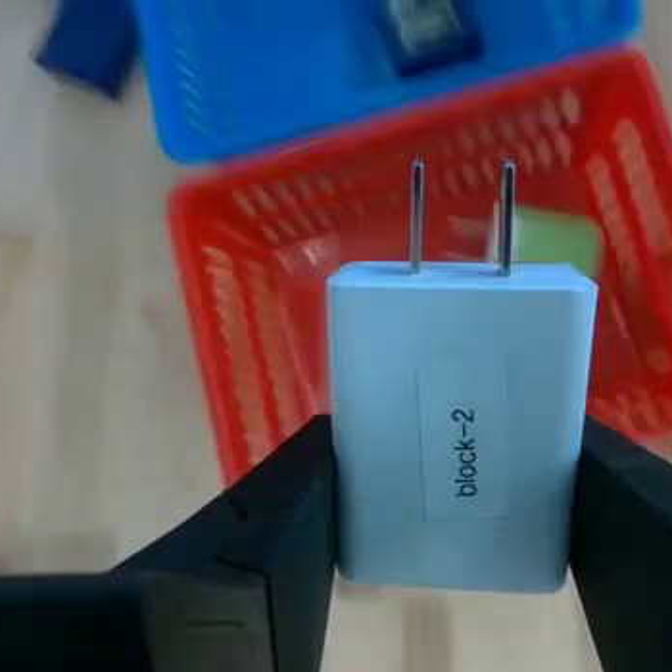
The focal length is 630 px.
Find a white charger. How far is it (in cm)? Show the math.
Location: (459, 336)
Edges: (331, 376), (586, 376)
Size in the image = 586 − 331 = 255 px
Physical size ≈ 3.5 cm
Distance = focal length × physical size ÷ size in the image = 630 × 3.5 ÷ 255 = 8.6 cm
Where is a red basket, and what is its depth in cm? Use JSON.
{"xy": [300, 210], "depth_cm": 22.8}
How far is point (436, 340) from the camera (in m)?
0.09
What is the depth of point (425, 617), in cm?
23.3
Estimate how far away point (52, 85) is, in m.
0.28
